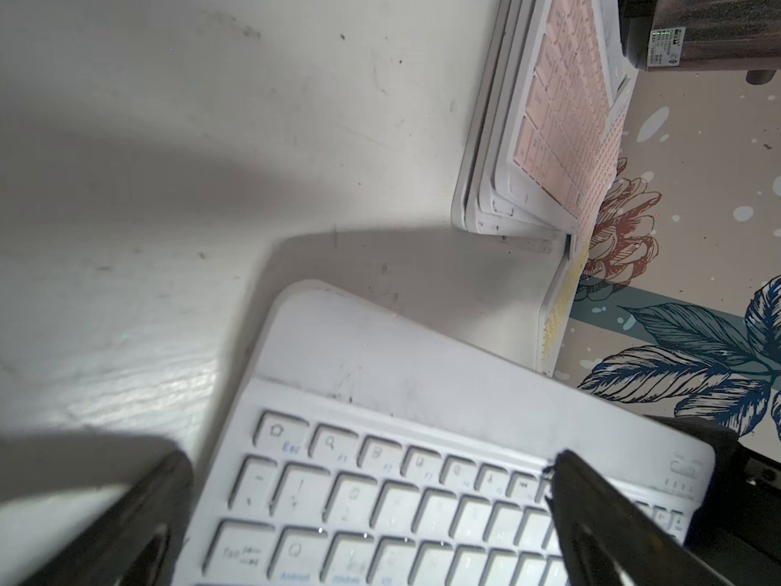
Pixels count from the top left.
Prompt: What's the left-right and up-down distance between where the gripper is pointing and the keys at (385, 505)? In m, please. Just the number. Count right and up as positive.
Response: 0.005, -0.022

